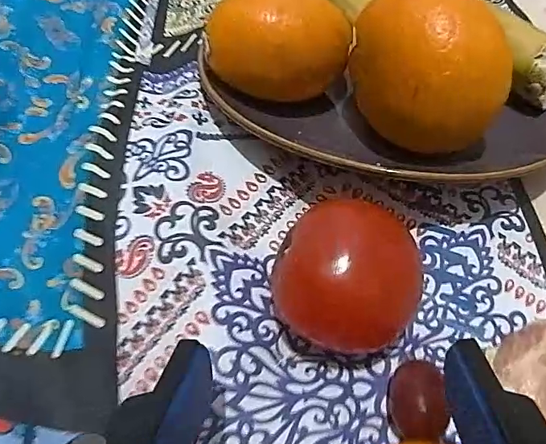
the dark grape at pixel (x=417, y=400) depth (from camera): 13.7 cm
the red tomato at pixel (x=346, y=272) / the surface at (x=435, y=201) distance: 7.5 cm
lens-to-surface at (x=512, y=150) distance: 18.8 cm
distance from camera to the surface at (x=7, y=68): 22.8 cm
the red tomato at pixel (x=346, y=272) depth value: 13.5 cm
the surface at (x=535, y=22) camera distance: 27.5 cm
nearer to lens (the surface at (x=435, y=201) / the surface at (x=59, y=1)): the surface at (x=435, y=201)
